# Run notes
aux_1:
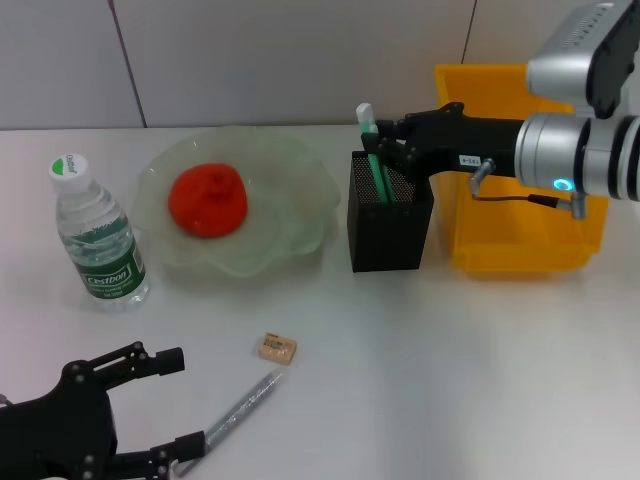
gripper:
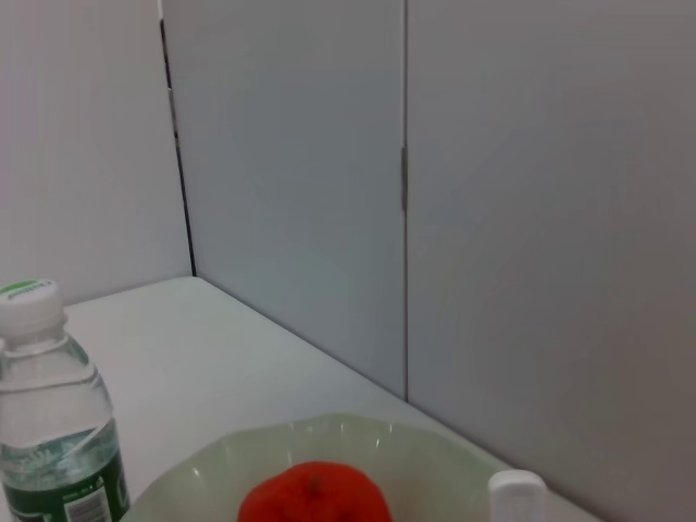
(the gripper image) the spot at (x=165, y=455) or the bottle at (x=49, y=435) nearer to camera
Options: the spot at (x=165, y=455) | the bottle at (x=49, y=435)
the bottle at (x=49, y=435)
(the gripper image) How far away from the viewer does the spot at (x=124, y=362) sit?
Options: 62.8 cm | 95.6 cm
62.8 cm
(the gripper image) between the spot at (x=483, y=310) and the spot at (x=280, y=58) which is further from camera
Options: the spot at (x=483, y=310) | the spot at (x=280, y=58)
the spot at (x=280, y=58)
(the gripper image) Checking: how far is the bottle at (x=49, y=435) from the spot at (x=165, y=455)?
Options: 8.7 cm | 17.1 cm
17.1 cm
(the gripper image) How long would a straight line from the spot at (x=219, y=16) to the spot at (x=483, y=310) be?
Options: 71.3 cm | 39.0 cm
39.0 cm
